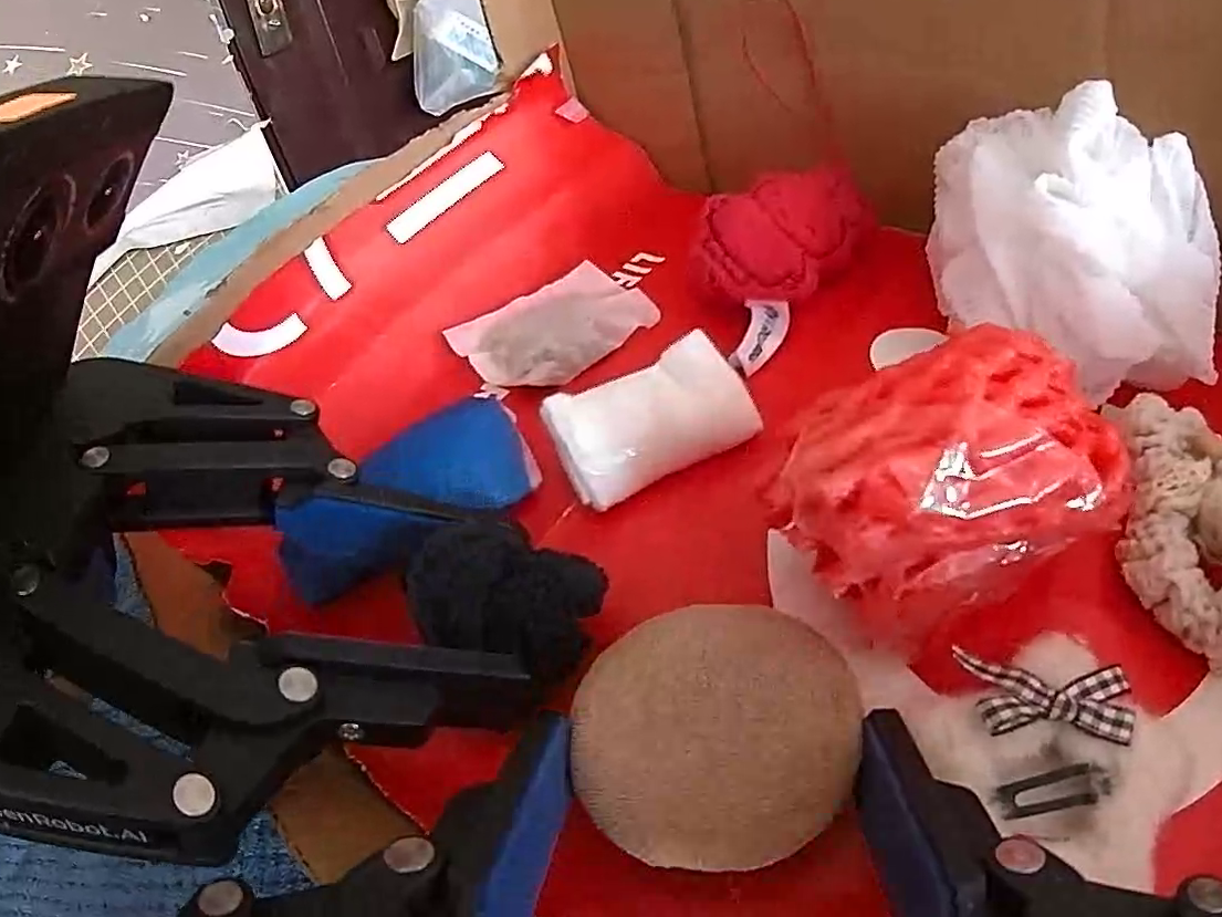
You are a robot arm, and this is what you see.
How big is the white roll at pixel (638,428) along its longest side (m)?
0.048
Estimate the distance from the camera to the beige scrunchie at pixel (1215,502). Give it in m.
0.120
Tell me how wide the white roll at pixel (638,428) is. Give it in m.
0.027
Distance of the white roll at pixel (638,428) from the lens (m)?
0.158
Q: distance between the white roll at pixel (638,428) and the black pompom at pixel (484,587) (m)?
0.058
